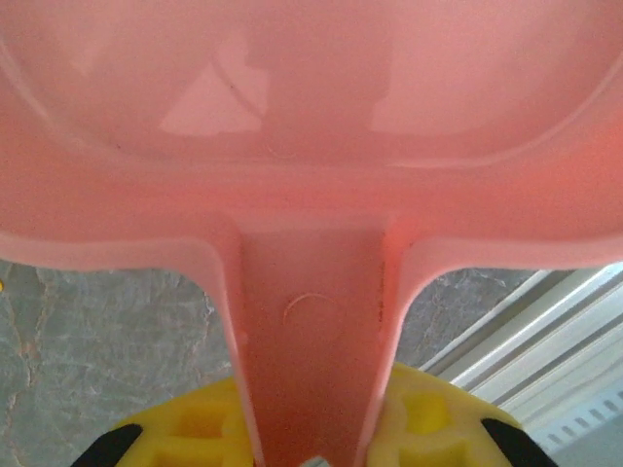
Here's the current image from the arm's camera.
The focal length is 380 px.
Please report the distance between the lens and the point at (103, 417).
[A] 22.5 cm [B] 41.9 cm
A
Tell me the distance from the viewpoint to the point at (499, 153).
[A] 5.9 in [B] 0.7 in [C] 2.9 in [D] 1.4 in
C
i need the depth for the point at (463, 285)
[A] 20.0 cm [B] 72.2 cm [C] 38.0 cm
A
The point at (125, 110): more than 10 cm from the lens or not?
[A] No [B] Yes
A
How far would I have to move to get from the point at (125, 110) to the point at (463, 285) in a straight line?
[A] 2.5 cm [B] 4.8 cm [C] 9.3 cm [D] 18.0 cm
D
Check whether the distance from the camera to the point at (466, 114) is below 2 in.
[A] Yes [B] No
B
